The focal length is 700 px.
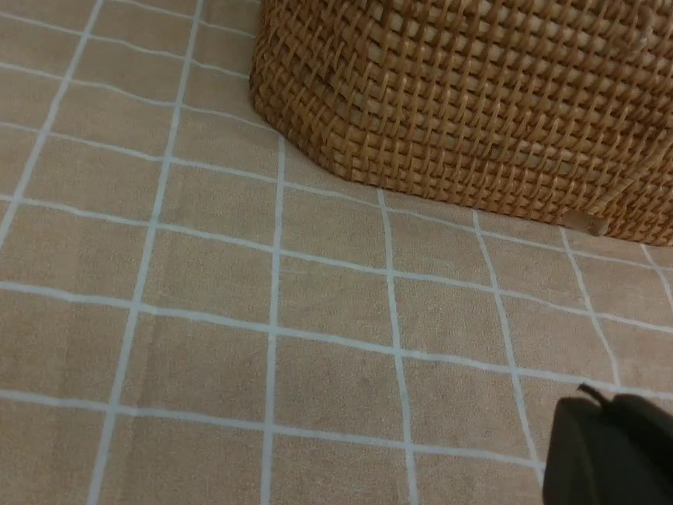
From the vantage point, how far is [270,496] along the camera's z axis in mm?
200

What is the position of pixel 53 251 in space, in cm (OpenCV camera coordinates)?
(-9.5, 0.0, 23.7)

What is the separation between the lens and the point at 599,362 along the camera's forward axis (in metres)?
0.28

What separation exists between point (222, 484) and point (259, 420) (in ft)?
0.08

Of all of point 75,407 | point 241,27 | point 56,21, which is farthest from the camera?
point 241,27

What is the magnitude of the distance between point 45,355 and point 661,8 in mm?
246

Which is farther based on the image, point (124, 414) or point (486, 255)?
point (486, 255)

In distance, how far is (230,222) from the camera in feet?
0.89

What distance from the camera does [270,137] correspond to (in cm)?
31.5

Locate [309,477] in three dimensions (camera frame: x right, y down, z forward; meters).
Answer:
(-0.008, 0.067, 0.208)

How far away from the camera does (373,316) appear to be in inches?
10.26

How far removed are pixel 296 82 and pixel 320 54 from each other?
1.9 centimetres

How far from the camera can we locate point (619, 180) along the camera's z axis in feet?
1.06

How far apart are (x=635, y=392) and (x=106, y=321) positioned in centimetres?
20.2

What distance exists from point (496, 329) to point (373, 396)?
0.221ft

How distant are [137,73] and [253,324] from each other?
146mm

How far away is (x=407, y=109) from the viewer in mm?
289

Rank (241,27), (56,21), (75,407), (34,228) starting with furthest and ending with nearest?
(241,27), (56,21), (34,228), (75,407)

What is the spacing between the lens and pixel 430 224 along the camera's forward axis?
30.9cm

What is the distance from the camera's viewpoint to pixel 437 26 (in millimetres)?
265

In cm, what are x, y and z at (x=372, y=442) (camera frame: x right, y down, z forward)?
(1.2, 6.1, 22.3)

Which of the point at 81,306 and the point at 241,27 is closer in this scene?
the point at 81,306

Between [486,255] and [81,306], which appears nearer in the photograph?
[81,306]
